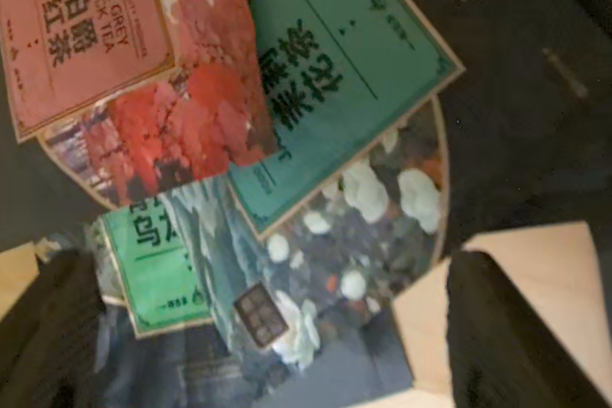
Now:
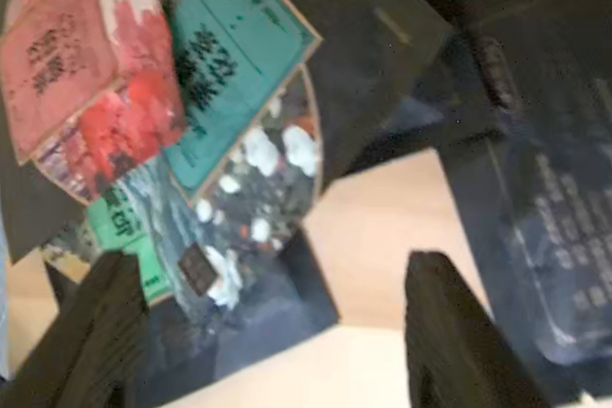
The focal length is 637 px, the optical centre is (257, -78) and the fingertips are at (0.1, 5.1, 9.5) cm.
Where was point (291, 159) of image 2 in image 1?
[405, 208]
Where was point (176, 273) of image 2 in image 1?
[229, 313]
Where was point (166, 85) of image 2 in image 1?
[244, 89]
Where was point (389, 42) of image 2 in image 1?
[559, 93]
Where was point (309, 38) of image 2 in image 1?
[447, 65]
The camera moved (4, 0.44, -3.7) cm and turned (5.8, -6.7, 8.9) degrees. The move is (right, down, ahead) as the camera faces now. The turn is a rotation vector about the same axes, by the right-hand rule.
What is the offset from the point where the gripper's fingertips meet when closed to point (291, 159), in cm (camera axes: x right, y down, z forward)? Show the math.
In image 1: (405, 208)
Lens distortion: small
Corrected for the turn = (405, 208) rotated by (-5.8, 6.7, -8.9) degrees = (549, 267)
Parallax in x = 549 - 291 = 258 px
Pixels from centre = 549 - 257 = 292 px
Depth = (focal length × move right - pixels from centre × move ahead) / parallax = (637 × 4 - 292 × (-3.7)) / 258 = (2548 - (-1080.4)) / 258 = 3628.4 / 258 = 14.1 cm
Right of the camera ≈ 0.7 cm
Down from the camera ≈ 4.9 cm
Offset = (right, down, depth) - fingertips = (0.7, 4.9, 14.1) - (0.1, 5.1, 9.5) = (0.6, -0.2, 4.6) cm
Would closing now pinch that exact spot? no
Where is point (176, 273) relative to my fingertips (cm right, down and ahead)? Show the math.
In image 1: (229, 313)
Lens distortion: small
Corrected for the turn = (229, 313) rotated by (-5.8, 6.7, -8.9) degrees = (375, 405)
Parallax in x = 375 - 176 = 199 px
Pixels from centre = 375 - 257 = 118 px
Depth = (focal length × move right - pixels from centre × move ahead) / parallax = (637 × 4 - 118 × (-3.7)) / 199 = (2548 - (-436.6)) / 199 = 2984.6 / 199 = 15.0 cm
Right of the camera ≈ -1.9 cm
Down from the camera ≈ 7.7 cm
Offset = (right, down, depth) - fingertips = (-1.9, 7.7, 15.0) - (0.1, 5.1, 9.5) = (-2.0, 2.6, 5.5) cm
Would closing now pinch that exact spot? no
